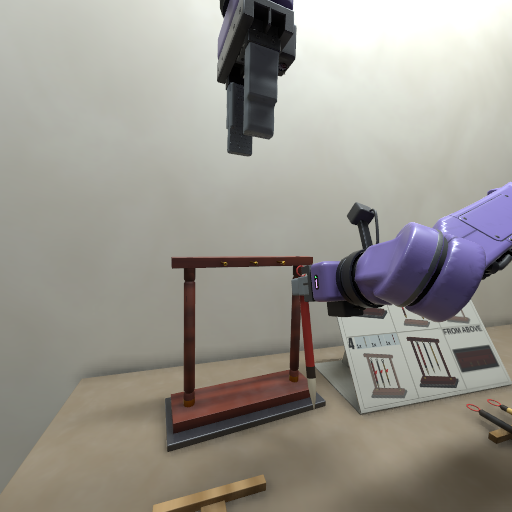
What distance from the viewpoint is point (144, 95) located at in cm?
56.9

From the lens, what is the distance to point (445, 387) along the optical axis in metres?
0.526

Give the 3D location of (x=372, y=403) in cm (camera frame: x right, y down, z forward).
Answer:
(22.9, 28.9, 47.4)

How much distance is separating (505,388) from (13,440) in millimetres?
1130

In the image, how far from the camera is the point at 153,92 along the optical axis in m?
0.574

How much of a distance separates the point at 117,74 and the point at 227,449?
787 mm

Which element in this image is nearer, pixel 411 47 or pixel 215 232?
pixel 215 232

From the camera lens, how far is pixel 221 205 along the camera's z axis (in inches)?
25.23

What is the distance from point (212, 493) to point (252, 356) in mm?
397

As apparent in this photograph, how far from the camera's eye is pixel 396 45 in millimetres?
765

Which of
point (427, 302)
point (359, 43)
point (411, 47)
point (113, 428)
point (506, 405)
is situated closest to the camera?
point (427, 302)

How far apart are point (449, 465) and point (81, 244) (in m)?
0.794

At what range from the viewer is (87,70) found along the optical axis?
0.533 metres

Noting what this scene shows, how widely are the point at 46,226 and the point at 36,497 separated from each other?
47.2 centimetres

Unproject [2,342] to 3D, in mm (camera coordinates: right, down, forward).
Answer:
(-550, 188, 524)

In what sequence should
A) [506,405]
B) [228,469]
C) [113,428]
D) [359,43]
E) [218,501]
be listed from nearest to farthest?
1. [218,501]
2. [228,469]
3. [113,428]
4. [506,405]
5. [359,43]

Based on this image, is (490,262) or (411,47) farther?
(411,47)

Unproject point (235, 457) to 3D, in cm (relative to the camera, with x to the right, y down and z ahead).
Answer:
(-3.1, 30.7, 36.8)

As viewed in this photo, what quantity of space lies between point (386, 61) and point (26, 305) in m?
1.186

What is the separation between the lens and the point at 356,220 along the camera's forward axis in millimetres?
312

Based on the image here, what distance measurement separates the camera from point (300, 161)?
2.290 ft

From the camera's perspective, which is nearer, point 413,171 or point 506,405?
point 506,405

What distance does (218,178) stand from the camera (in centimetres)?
63.3
